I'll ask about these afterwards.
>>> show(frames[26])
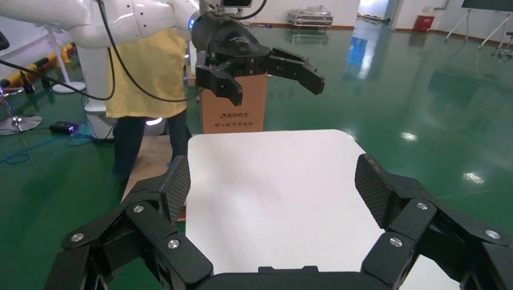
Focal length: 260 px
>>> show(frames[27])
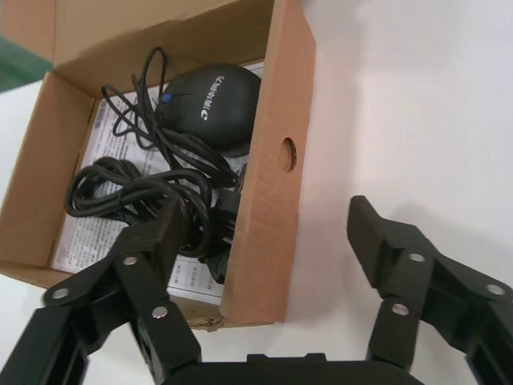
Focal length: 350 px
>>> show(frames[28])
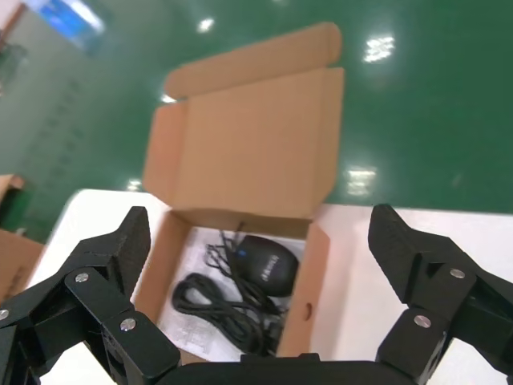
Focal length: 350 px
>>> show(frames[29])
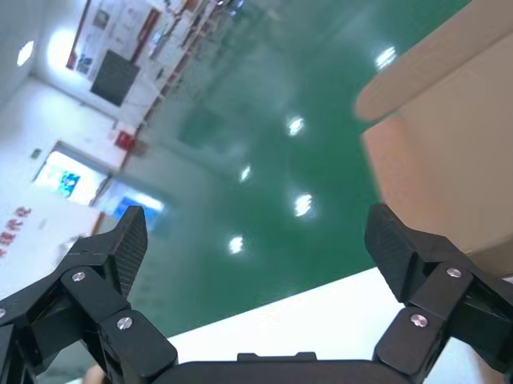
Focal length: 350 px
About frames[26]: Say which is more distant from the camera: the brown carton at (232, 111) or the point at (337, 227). The brown carton at (232, 111).
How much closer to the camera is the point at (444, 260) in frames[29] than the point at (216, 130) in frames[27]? 9.0 centimeters.
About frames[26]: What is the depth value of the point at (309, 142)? Approximately 86.8 centimeters.
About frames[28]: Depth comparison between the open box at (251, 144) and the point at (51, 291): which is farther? The open box at (251, 144).
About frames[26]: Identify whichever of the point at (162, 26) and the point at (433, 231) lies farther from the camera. The point at (162, 26).
